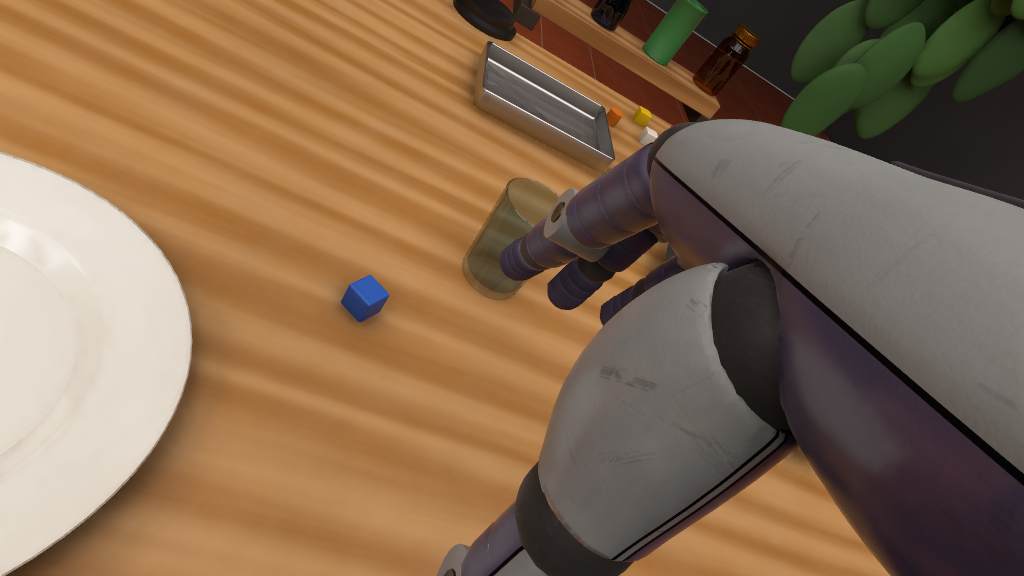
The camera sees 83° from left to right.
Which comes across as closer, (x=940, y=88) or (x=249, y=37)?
(x=249, y=37)

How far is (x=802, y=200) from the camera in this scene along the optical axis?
80 millimetres

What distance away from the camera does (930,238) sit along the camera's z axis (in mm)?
62

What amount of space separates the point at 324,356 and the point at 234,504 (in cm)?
10.8

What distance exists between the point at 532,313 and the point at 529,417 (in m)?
0.11

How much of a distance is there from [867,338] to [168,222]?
1.389ft

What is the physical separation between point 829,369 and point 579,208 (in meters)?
0.11

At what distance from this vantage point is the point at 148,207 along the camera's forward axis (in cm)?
38.6

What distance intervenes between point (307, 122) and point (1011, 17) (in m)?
2.28

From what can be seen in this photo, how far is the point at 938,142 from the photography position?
4753 mm

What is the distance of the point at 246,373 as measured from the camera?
0.35 m

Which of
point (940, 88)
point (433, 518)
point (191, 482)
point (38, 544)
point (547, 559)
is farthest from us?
point (940, 88)

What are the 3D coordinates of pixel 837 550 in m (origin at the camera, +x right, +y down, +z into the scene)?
(0.296, 0.239, 0.528)

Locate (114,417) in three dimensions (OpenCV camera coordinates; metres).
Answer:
(-0.192, 0.063, 0.280)

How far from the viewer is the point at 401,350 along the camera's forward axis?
0.42 meters

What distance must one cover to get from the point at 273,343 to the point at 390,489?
0.12m

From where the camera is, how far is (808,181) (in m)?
0.08

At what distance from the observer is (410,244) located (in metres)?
0.49

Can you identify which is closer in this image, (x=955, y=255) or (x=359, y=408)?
(x=955, y=255)

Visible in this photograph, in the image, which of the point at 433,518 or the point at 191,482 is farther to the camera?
the point at 433,518

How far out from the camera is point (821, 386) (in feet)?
0.21

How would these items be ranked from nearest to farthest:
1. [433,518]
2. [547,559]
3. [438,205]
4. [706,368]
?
[706,368] → [547,559] → [433,518] → [438,205]

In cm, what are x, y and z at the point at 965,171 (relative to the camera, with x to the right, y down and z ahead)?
(348.5, -89.5, 445.5)
